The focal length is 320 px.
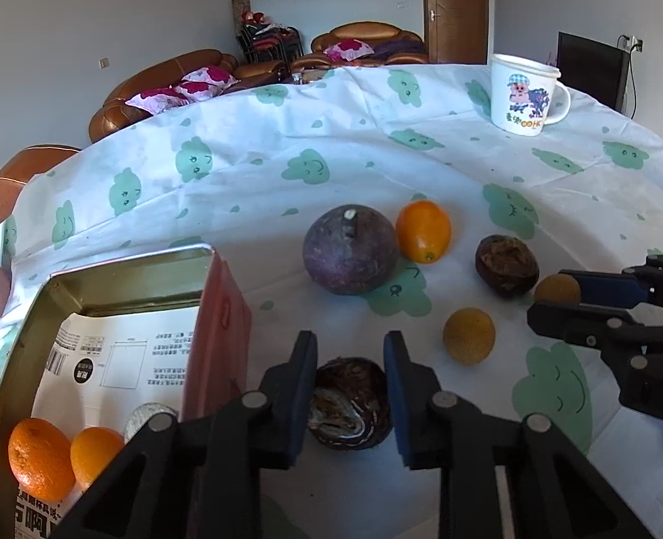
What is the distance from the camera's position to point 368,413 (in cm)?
10.4

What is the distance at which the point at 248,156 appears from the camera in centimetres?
32.0

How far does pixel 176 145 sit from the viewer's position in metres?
0.310

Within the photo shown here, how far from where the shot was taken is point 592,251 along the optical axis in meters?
0.170

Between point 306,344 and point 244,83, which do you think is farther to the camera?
point 244,83

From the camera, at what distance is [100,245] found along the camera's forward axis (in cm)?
24.9

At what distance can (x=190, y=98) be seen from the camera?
2.076 metres

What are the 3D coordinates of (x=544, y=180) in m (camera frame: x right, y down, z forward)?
(0.202, -0.084, 0.239)

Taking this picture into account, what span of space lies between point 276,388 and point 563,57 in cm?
227.9

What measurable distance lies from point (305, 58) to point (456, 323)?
11.919 feet

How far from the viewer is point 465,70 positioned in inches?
15.10

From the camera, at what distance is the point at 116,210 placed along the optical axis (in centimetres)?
28.8

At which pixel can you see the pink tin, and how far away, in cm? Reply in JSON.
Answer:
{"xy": [214, 321], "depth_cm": 12.4}

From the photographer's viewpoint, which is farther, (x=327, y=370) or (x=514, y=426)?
(x=327, y=370)

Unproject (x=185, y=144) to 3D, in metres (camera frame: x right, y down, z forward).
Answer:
(-0.171, -0.142, 0.312)

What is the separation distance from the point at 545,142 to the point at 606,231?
188 millimetres

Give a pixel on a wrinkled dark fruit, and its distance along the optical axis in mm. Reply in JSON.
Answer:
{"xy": [349, 406], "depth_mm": 104}

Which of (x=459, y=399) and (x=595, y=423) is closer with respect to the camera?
(x=459, y=399)

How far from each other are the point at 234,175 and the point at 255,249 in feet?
0.418
